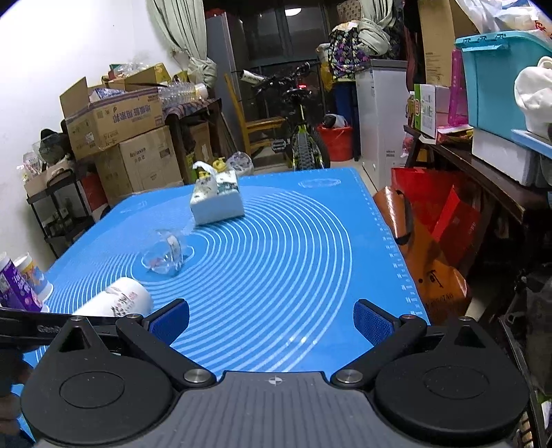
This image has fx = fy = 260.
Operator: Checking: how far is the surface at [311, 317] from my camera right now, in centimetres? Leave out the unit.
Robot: 24.5
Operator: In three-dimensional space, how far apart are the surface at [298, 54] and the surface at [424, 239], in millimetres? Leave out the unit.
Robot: 2926
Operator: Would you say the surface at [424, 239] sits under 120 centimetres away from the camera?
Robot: Yep
